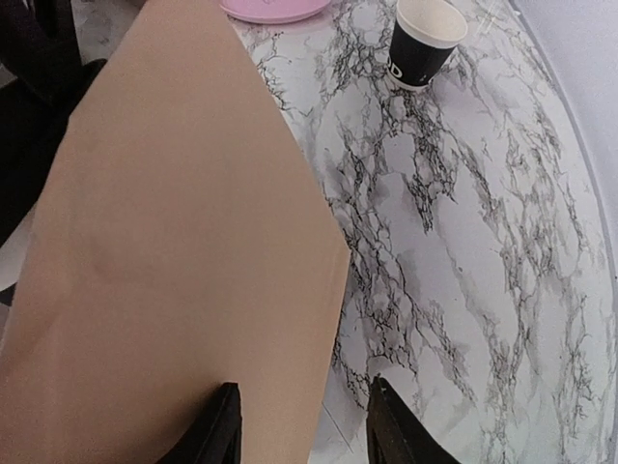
Left or right of the claw is the marble at pixel (456,184)?
=> right
right shift needed to reach the black coffee cup? Yes or no?
=> yes
Check the wrist cam and decide if the hand goes up or down to aim at the black coffee cup.
=> up
What is the depth value of the black coffee cup?
=> 30.7 centimeters
Distance the end effector must still advance to draw level with the marble at pixel (456,184)?
=> 28.8 centimeters
